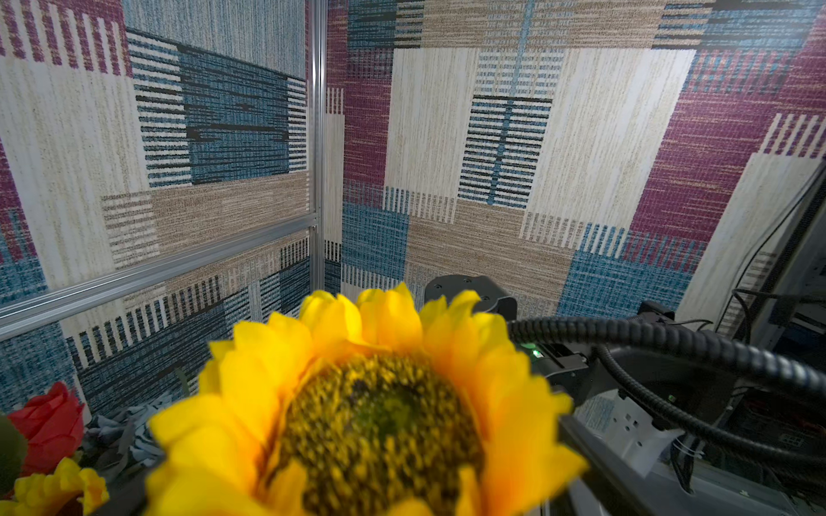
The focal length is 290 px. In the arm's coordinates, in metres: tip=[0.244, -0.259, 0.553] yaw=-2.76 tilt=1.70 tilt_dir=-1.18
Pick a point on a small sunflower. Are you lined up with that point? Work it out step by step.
Small sunflower: at (70, 491)
Going straight down, the gripper lands at: (400, 413)
Error right in the picture: about -0.200 m
Error up in the picture: about 0.052 m (as if seen from straight overhead; perspective puts the point's pixel below the landing spot)
Picture right, in the arm's axes = (cos(yaw), sin(yaw)) = (cos(-2.76), sin(-2.76)) = (-0.928, -0.372)
Picture up, in the arm's axes = (-sin(yaw), cos(yaw)) = (0.372, -0.928)
Move = error right * picture right + error up * picture up = -0.200 * (-0.928, -0.372) + 0.052 * (0.372, -0.928) = (0.205, 0.026) m
New position = tip + move = (0.244, -0.259) + (0.205, 0.026) = (0.449, -0.233) m
Distance to move = sqrt(0.205^2 + 0.026^2) = 0.207 m
Lined up (within 0.02 m)? 0.207 >= 0.02, so no
